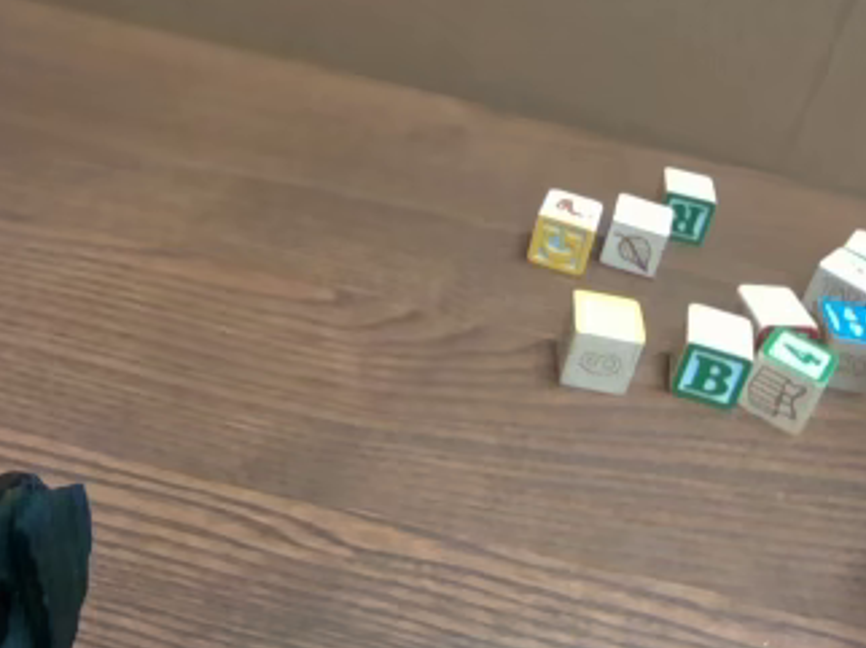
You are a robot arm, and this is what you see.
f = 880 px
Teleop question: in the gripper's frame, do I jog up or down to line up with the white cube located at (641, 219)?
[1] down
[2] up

1

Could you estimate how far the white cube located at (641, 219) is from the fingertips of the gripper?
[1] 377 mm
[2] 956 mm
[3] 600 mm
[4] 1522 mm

1

